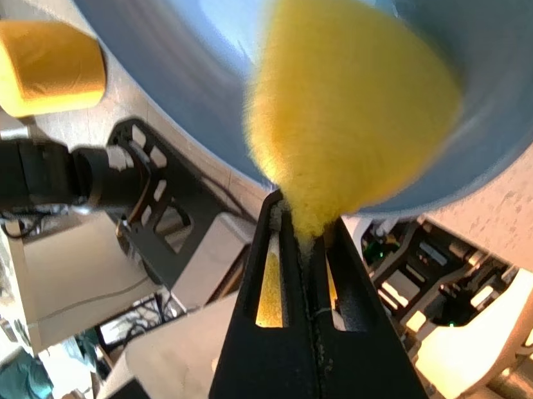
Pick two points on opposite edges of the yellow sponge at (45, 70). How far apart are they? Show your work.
Real span: about 39.5 cm
Opposite edges: (38, 21), (51, 112)
Span in pixels = sqrt((51 - 38)^2 + (112 - 21)^2) = 92 px
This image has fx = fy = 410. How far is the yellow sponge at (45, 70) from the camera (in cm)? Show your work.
Distance from the camera = focal length * real span / span in pixels = 410 * 39.5 / 92 = 176.0 cm
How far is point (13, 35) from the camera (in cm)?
174.1
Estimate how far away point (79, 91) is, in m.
2.01
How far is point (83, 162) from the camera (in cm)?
48.4
